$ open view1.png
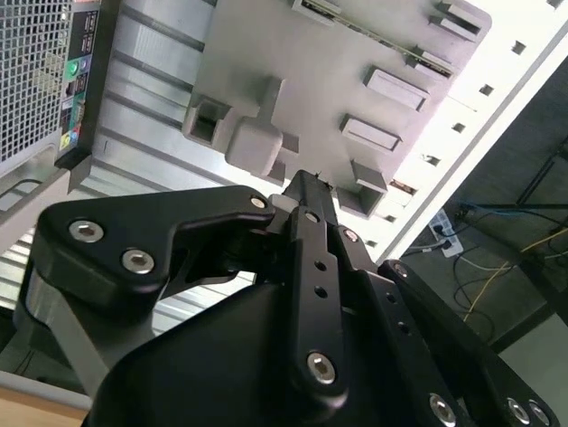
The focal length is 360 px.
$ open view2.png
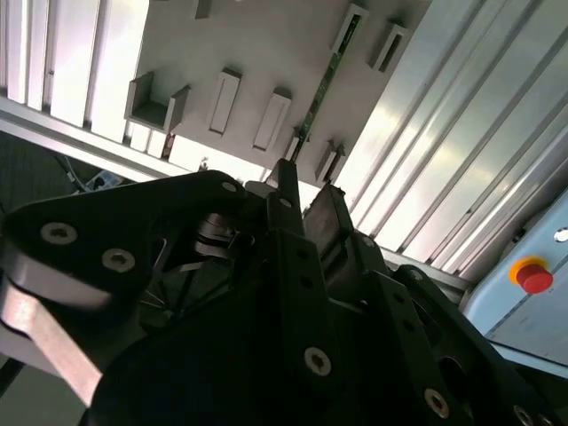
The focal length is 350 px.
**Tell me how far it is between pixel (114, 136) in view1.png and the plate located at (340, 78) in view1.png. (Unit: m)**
about 0.235 m

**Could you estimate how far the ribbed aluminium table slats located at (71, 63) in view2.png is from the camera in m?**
about 0.313 m

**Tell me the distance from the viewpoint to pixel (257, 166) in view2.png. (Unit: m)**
about 0.359 m

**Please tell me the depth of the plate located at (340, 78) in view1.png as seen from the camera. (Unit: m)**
about 0.320 m

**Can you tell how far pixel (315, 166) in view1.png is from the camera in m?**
about 0.368 m

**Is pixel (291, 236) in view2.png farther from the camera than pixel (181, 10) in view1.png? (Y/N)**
N

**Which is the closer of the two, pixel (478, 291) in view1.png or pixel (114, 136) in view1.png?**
pixel (114, 136) in view1.png

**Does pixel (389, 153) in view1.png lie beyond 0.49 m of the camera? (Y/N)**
N

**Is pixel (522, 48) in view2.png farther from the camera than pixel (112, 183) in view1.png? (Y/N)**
N

